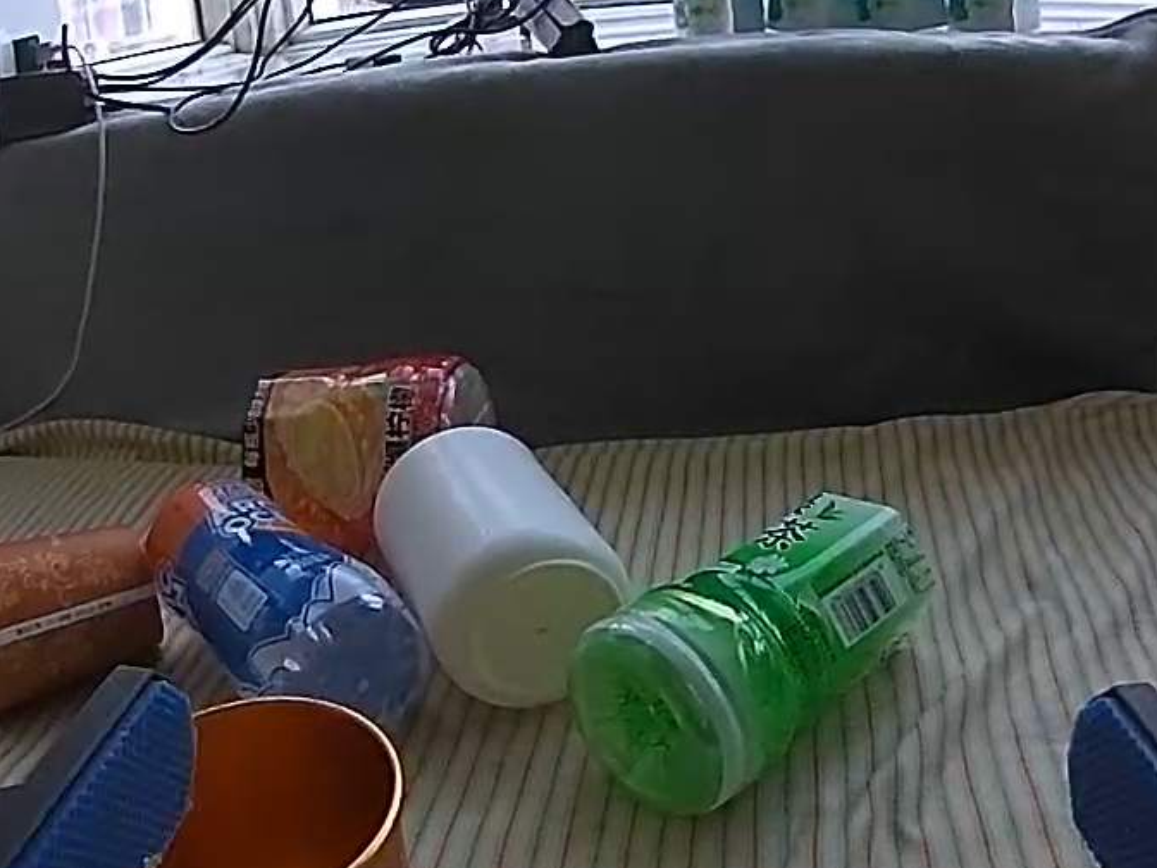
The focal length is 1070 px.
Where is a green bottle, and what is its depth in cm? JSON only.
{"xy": [706, 675], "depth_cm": 28.2}
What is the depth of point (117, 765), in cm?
8.9
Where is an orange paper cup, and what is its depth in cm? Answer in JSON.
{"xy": [295, 839], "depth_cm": 24.4}
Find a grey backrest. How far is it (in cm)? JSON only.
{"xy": [765, 231], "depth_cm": 55.3}
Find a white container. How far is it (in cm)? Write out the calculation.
Pixel: (496, 558)
Edge pixels: (426, 624), (571, 500)
Size in pixels = √((571 − 426)² + (624 − 500)²) = 191 px
Physical size ≈ 6.6 cm
Distance from the camera = focal length × physical size / size in pixels = 1070 × 6.6 / 191 = 37.0 cm
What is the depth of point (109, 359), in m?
0.620
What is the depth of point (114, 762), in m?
0.089
